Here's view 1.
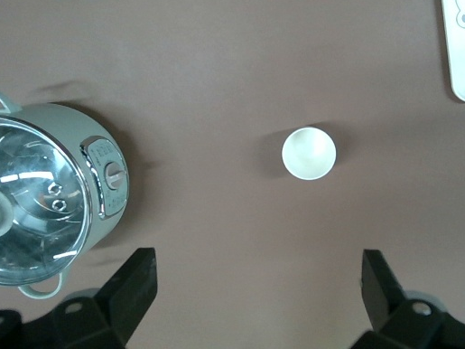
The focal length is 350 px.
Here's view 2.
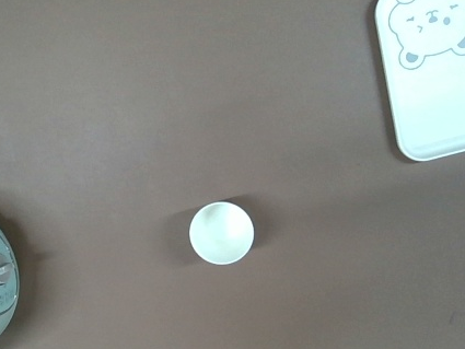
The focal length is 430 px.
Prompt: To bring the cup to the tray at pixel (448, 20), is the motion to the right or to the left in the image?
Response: right

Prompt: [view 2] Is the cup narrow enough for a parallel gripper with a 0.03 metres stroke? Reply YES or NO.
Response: NO

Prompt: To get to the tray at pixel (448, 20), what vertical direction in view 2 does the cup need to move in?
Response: up

